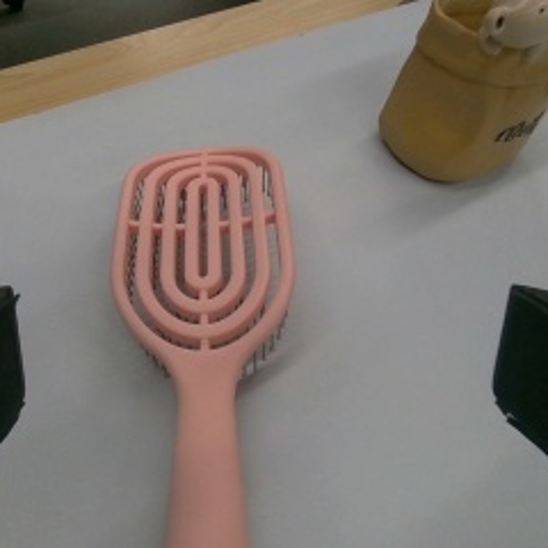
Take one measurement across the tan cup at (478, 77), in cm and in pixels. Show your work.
Physical size ≈ 7.1 cm
Opposite edges: (416, 48), (546, 108)
Size in pixels = √((546 − 416)² + (108 − 48)²) = 143 px
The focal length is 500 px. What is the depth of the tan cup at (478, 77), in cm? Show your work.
Distance = focal length × physical size / size in pixels = 500 × 7.1 / 143 = 24.8 cm
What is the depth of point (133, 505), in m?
0.176
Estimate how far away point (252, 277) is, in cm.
19.9
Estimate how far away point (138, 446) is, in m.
0.189
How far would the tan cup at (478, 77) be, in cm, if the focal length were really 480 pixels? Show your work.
Distance = focal length × physical size / size in pixels = 480 × 7.1 / 143 = 23.8 cm
